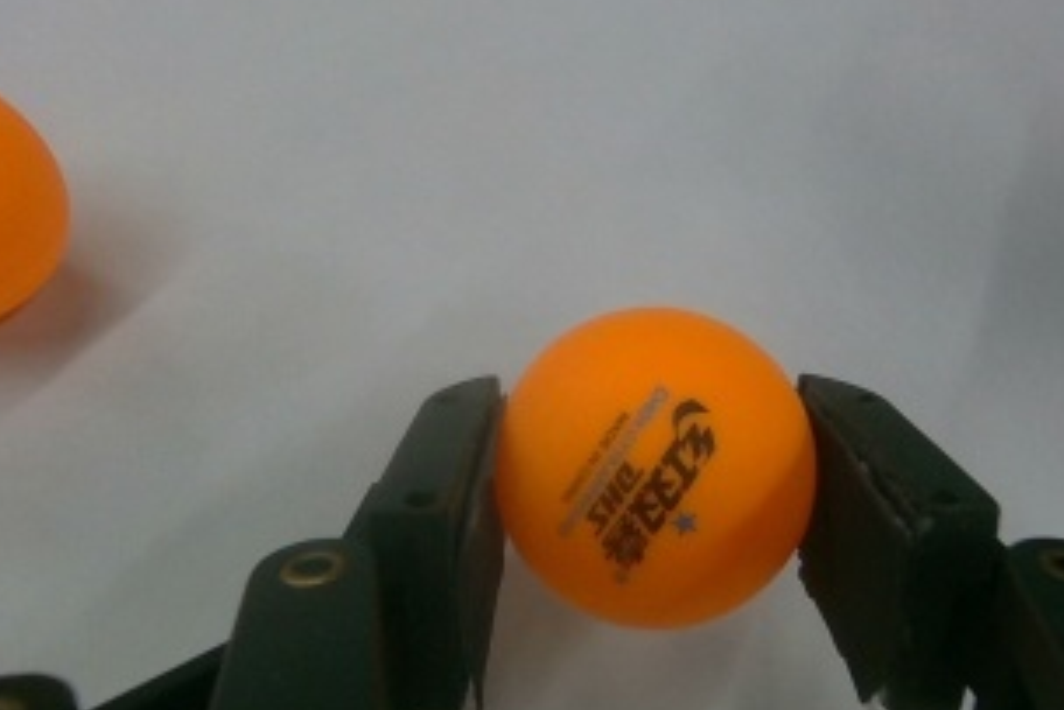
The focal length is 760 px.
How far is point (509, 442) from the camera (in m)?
0.081
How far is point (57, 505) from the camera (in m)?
0.113
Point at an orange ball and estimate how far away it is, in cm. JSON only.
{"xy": [652, 445], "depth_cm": 6.9}
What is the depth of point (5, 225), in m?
0.107
